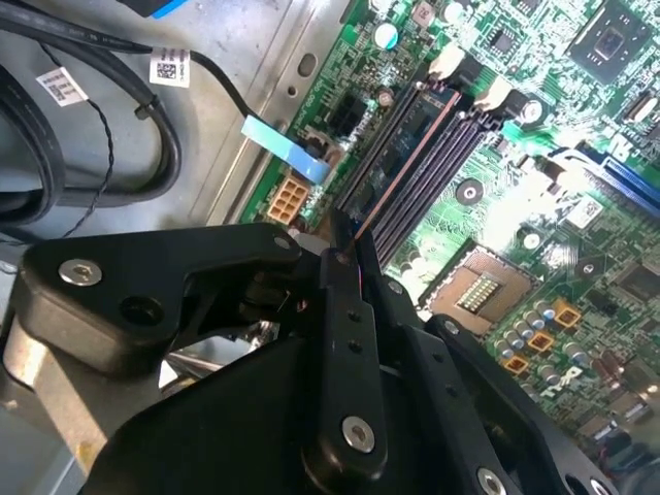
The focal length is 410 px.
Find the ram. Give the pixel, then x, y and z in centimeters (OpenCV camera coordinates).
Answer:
(407, 144), at (3.1, -4.0, 16.0)

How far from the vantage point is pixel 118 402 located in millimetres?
64

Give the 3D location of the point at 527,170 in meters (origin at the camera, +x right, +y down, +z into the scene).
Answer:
(0.084, -0.032, 0.172)

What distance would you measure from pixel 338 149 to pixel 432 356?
0.313 feet

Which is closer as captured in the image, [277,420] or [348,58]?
[277,420]

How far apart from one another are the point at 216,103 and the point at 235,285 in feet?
0.337

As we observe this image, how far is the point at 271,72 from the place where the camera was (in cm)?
16.6

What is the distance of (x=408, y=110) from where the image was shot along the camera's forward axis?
0.153m

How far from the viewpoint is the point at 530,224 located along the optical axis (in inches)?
7.24

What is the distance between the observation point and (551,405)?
0.239m

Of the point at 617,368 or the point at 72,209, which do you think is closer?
the point at 72,209

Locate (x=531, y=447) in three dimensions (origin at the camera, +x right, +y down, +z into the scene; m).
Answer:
(0.042, 0.042, 0.085)

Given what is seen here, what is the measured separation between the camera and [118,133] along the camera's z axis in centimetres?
17.6

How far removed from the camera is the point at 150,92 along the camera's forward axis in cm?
16.0

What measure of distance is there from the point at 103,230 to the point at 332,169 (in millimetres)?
120

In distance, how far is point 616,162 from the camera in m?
0.160

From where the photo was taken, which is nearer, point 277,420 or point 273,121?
point 277,420

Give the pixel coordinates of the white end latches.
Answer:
(446, 64)

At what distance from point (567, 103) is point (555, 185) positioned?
1.32 inches
